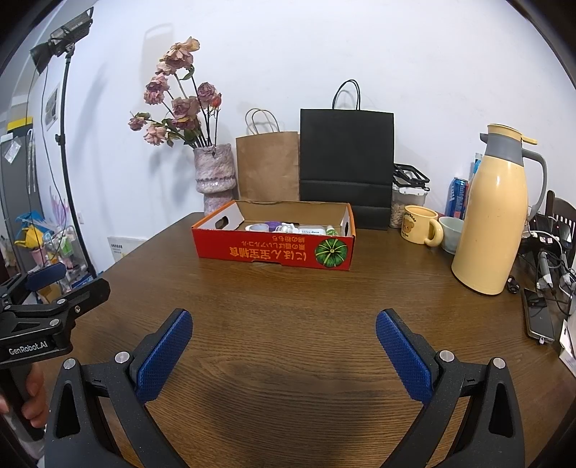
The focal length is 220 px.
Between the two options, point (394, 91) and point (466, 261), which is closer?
point (466, 261)

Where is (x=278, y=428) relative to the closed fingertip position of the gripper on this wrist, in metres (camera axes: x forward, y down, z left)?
(0.025, 0.136, 0.007)

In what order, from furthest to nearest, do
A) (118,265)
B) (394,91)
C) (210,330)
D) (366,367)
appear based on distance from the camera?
1. (394,91)
2. (118,265)
3. (210,330)
4. (366,367)

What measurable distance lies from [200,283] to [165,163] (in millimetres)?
642

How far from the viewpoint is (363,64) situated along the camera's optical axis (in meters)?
0.47

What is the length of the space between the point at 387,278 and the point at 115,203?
1.24 m

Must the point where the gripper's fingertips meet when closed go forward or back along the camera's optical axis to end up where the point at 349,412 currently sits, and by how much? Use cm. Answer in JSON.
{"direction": "forward", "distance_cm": 3.5}

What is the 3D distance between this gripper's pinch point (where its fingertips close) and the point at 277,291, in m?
0.23

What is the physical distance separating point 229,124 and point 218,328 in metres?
0.64

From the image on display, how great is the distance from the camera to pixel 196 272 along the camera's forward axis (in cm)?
40.6

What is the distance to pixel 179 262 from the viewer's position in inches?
17.47

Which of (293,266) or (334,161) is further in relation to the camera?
(334,161)

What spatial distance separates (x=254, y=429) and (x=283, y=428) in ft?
0.09

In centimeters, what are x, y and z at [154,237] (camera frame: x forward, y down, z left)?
(58.0, -1.9, 38.7)

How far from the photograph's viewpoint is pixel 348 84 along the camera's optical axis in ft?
1.69

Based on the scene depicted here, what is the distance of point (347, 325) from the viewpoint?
0.28 meters

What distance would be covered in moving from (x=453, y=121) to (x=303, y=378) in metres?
0.79

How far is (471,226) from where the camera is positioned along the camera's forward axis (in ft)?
0.97

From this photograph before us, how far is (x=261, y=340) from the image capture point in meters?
0.26

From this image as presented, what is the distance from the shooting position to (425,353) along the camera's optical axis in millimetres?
64

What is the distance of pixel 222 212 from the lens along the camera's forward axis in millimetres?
549

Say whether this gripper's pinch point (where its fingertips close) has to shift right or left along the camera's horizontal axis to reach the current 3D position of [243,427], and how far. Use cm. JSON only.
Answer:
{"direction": "left", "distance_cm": 4.1}

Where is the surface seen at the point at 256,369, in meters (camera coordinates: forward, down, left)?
(0.219, 0.141, 0.031)

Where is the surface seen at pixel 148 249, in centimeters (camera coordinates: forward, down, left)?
(51.0, 1.4, 36.3)

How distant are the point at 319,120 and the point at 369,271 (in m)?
0.39

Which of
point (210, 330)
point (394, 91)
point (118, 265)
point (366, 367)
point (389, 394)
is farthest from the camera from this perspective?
point (394, 91)
